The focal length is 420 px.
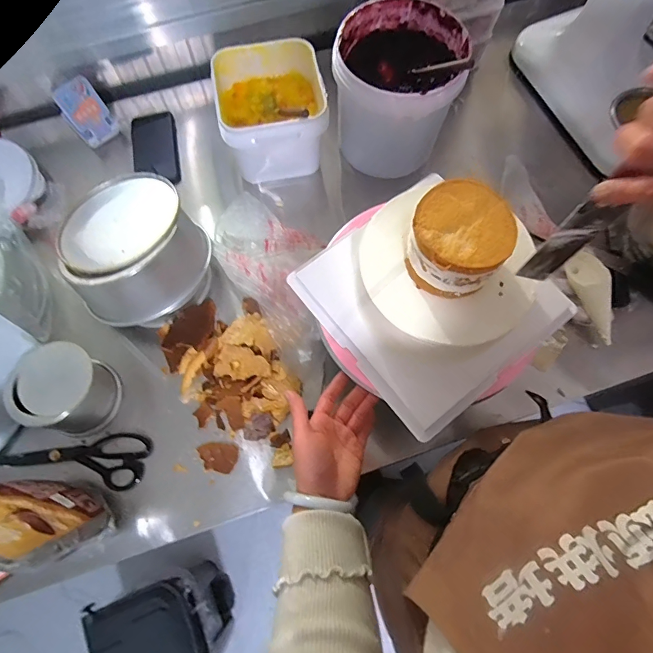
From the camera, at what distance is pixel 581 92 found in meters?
0.753

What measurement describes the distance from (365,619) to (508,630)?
0.626 ft

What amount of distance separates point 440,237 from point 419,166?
45.2cm

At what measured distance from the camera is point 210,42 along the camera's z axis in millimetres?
797

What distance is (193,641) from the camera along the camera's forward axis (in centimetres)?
87.2

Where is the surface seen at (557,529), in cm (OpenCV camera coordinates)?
(14.6, 12.9, 26.8)

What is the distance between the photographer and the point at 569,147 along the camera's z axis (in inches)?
30.80

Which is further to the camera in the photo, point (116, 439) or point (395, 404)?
point (116, 439)

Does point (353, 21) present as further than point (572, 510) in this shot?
Yes

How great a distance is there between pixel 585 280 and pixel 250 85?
0.635m

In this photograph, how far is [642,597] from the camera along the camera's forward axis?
0.216 meters

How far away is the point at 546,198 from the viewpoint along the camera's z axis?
78.2 cm

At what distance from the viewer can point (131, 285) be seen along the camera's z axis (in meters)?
0.594

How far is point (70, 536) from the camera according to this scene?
46.3cm

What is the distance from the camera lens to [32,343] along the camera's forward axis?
578 millimetres

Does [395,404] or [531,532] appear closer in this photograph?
[531,532]

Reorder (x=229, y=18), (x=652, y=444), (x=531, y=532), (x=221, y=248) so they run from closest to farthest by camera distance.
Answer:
(x=531, y=532) < (x=652, y=444) < (x=221, y=248) < (x=229, y=18)

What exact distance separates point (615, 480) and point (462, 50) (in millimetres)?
630

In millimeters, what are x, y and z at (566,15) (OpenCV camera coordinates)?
(437, -568, 774)

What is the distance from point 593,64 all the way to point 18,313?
102.5cm

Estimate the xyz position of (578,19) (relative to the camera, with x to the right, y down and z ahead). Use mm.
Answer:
(440, -535, 741)

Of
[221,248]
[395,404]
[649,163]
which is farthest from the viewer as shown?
[221,248]

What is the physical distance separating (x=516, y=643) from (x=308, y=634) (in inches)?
8.00
